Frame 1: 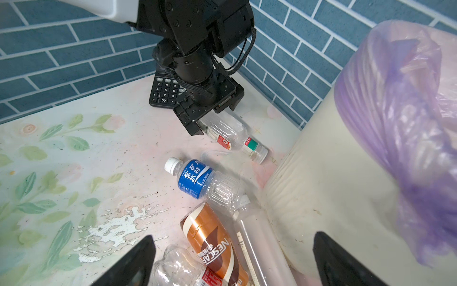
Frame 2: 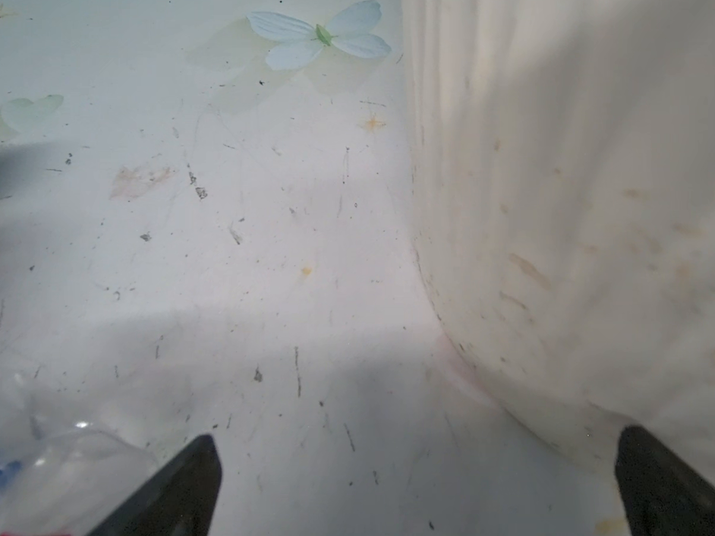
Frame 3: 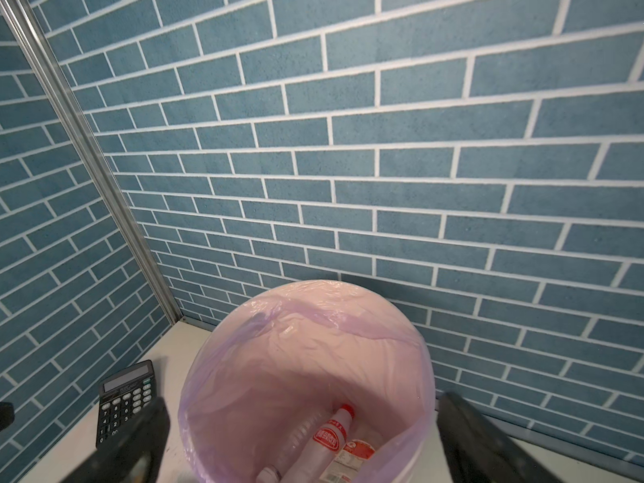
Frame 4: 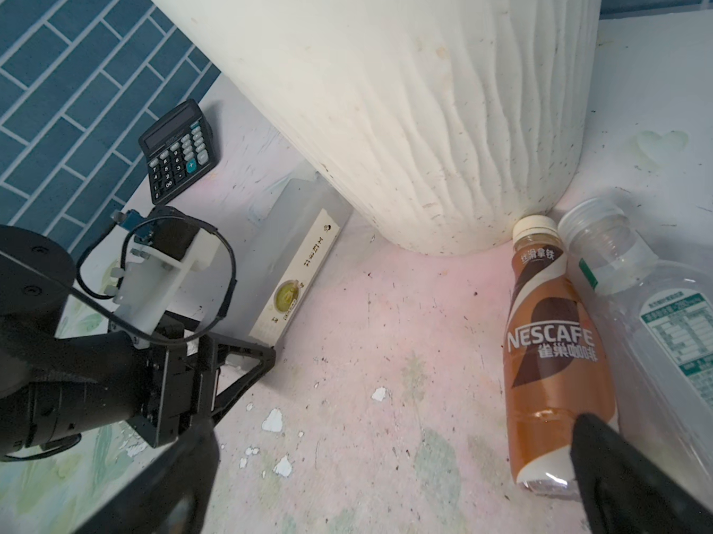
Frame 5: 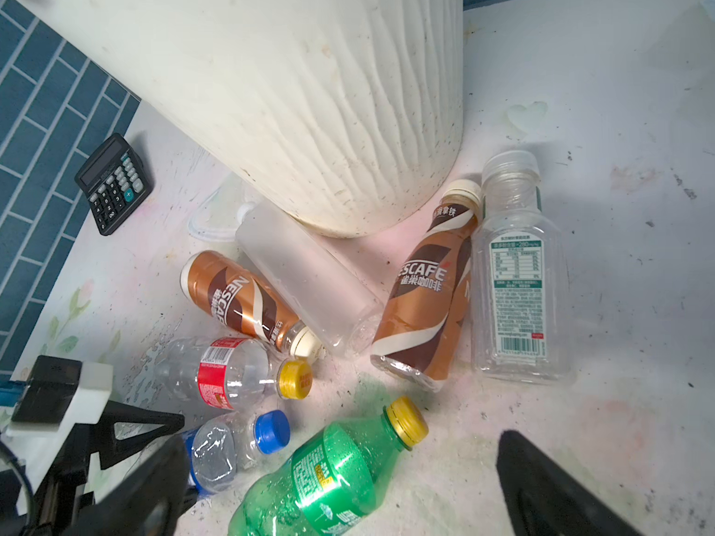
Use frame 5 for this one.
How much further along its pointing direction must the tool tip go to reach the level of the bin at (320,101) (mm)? 137 millimeters
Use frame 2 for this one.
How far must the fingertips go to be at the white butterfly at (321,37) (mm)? 289 millimeters
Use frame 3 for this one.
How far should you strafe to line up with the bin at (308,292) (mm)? right 17 millimeters
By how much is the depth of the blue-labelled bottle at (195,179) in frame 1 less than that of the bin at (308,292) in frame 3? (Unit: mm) 122 millimeters
